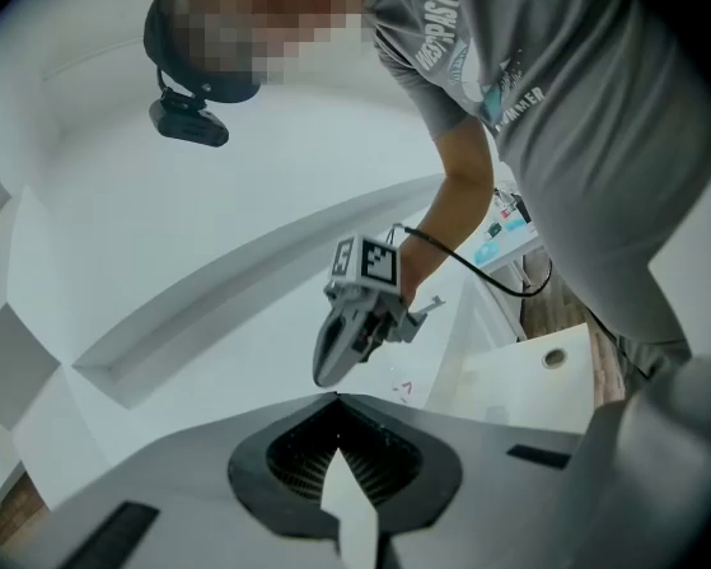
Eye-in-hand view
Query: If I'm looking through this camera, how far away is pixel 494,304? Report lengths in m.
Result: approximately 1.17 m
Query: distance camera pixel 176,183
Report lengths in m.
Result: approximately 0.38 m
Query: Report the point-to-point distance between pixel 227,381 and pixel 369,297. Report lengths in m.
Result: approximately 0.50 m
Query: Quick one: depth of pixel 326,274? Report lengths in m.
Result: approximately 0.72 m
